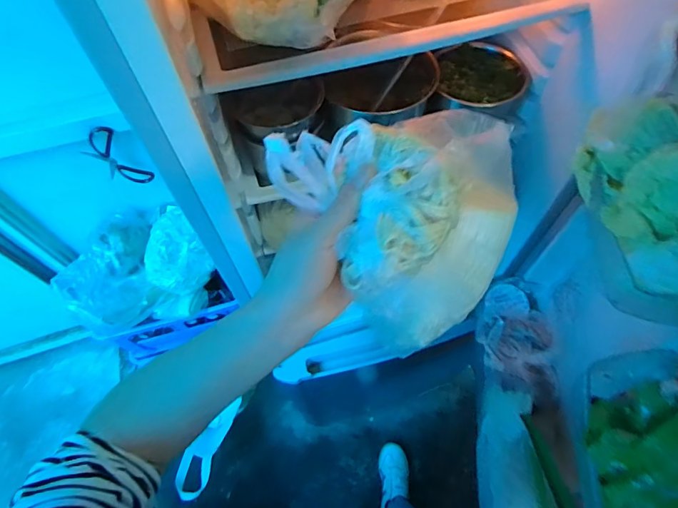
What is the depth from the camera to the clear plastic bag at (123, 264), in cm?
107.9
